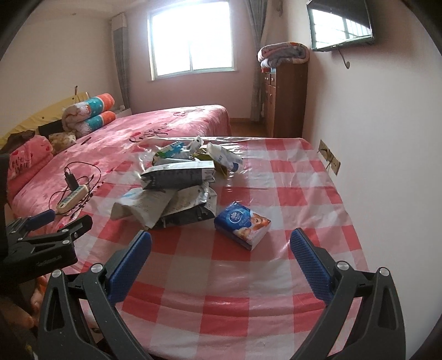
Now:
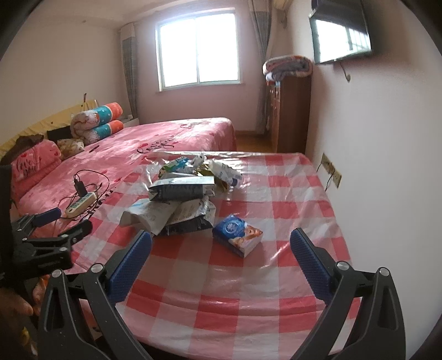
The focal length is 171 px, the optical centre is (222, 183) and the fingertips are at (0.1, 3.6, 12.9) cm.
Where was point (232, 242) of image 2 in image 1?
[237, 233]
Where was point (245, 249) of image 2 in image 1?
[252, 241]
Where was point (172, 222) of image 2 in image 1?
[168, 212]
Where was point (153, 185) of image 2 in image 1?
[146, 172]
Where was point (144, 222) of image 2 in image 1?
[136, 214]
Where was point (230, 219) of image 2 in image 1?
[234, 207]
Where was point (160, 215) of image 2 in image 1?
[155, 206]
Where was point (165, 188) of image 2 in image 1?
[159, 175]
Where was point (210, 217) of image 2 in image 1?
[212, 206]
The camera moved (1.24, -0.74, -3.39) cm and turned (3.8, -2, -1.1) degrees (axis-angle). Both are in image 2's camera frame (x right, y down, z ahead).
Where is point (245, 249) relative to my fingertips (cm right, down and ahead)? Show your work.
In image 1: (252, 241)
Lens distortion: small
Corrected for the turn = (252, 241) rotated by (-3.8, 2, 1.1) degrees = (258, 255)
Shift in x = 258 - 245 = 13 px
Pixels from centre = 258 - 222 = 36 px
Depth = (focal length * move right - pixels from centre * move ahead) / shift = (171 * 1.24 - 36 * (-3.39)) / 13 = (212.04 - (-122.04)) / 13 = 334.08 / 13 = 25.7 cm
Right of the camera: about 3.6 cm
Down from the camera: about 10.5 cm
From the fingertips = (right, down, depth) - fingertips = (3.6, 10.5, 25.7) - (0.1, 3.6, 12.9) = (3.5, 6.9, 12.8) cm
Between the fingers? no
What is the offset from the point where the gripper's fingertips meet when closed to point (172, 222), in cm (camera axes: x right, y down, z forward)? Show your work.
In image 1: (168, 212)
Lens distortion: small
Corrected for the turn = (168, 212) rotated by (-3.8, 2, 1.1) degrees = (173, 222)
Shift in x = 173 - 172 = 1 px, too small to triangulate
Depth by eye: about 28.4 cm
Right of the camera: about -8.8 cm
Down from the camera: about 6.7 cm
From the fingertips = (right, down, depth) - fingertips = (-8.8, 6.7, 28.4) - (0.1, 3.6, 12.9) = (-8.9, 3.1, 15.5) cm
Between the fingers? no
